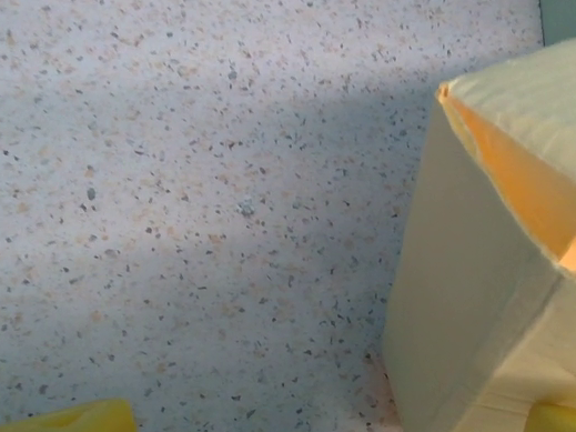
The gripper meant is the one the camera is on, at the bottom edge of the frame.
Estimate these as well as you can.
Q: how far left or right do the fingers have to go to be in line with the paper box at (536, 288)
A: 3.2 cm to the right.
